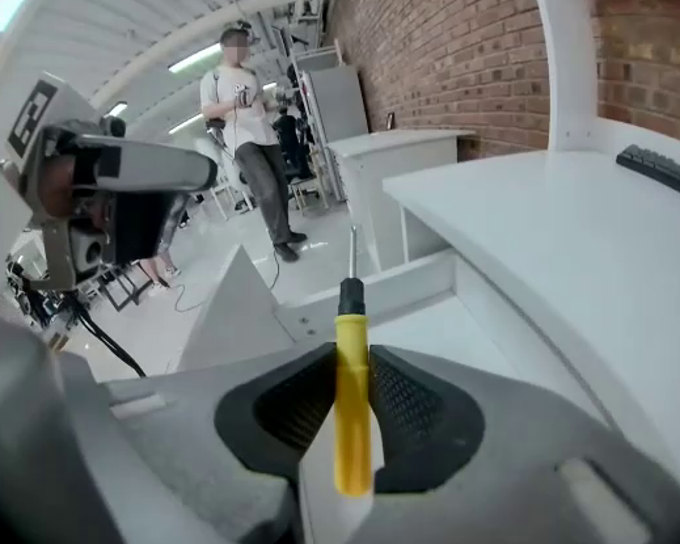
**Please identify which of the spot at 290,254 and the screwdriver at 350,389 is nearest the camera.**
the screwdriver at 350,389

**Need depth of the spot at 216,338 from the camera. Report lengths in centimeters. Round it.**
about 16 cm

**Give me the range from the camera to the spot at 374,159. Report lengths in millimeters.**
about 688 mm

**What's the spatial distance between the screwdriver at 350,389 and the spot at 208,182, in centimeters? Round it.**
about 16 cm

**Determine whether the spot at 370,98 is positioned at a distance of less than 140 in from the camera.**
yes

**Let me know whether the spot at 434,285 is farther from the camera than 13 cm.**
yes

